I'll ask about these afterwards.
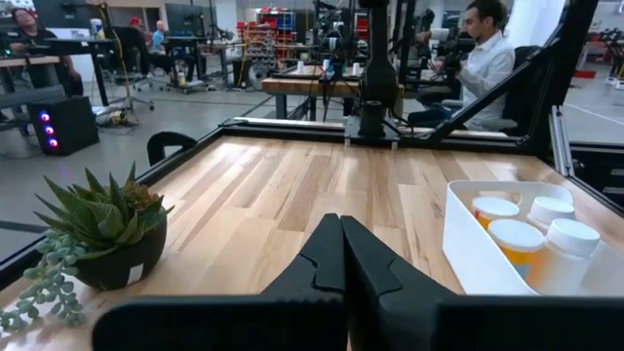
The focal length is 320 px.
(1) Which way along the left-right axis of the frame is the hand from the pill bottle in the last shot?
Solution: left
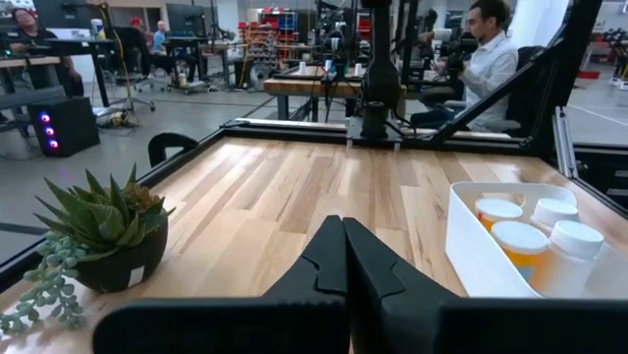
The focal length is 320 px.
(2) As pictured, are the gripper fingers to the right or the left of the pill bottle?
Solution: left
